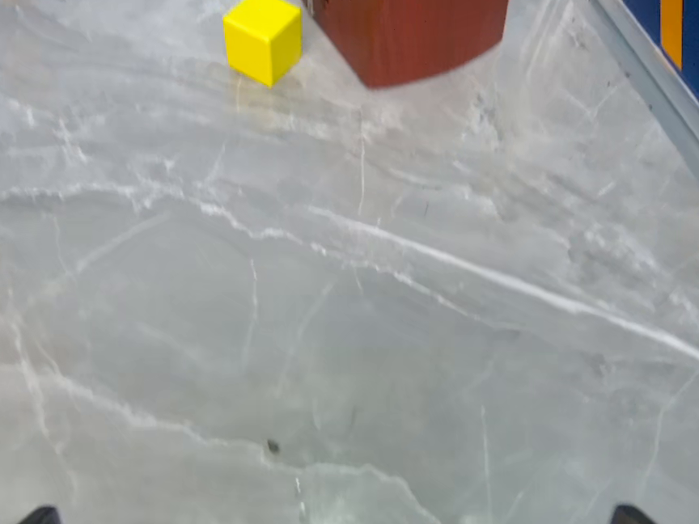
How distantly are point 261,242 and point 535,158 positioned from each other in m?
0.141

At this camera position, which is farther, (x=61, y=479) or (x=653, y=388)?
(x=653, y=388)

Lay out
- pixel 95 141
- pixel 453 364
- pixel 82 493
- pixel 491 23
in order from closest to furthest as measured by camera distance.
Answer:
pixel 82 493, pixel 453 364, pixel 95 141, pixel 491 23

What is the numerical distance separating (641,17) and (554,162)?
221mm

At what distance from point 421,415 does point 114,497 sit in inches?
4.30

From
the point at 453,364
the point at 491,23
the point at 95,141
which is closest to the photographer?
the point at 453,364

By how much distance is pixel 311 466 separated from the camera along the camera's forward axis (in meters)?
0.194

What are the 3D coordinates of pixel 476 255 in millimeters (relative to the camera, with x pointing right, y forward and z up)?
(56, 241, 3)

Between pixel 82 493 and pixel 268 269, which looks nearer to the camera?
pixel 82 493

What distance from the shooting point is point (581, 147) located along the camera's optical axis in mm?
276

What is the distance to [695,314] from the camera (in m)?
0.234

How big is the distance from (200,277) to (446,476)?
119 millimetres

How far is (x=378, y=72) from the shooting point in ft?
0.913

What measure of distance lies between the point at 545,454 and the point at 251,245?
138 mm

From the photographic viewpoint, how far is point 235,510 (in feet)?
0.609

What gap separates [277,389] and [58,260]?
0.350 feet

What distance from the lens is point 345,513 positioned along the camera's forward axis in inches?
7.39

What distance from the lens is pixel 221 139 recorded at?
263 mm

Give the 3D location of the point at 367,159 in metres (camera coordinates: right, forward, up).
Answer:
(0.008, 0.263, 0.047)

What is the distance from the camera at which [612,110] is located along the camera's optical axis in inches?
11.44

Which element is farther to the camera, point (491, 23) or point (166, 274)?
point (491, 23)

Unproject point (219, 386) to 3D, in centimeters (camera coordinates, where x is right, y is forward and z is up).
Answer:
(-4.9, 20.5, -4.3)

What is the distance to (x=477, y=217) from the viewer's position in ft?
0.822
